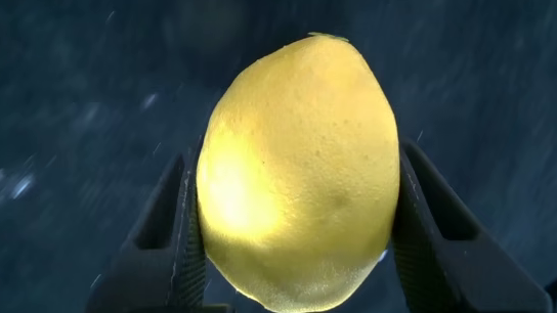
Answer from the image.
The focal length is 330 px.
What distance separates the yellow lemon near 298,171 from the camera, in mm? About 84 mm from the camera.
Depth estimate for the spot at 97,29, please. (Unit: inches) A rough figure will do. 5 in.
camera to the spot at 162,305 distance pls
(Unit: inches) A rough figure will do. Depth: 3 in.
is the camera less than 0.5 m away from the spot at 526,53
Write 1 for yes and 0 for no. 1
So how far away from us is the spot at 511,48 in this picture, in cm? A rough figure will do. 23 cm from the camera.
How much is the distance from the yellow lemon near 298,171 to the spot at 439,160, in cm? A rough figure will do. Around 20 cm, point to point.
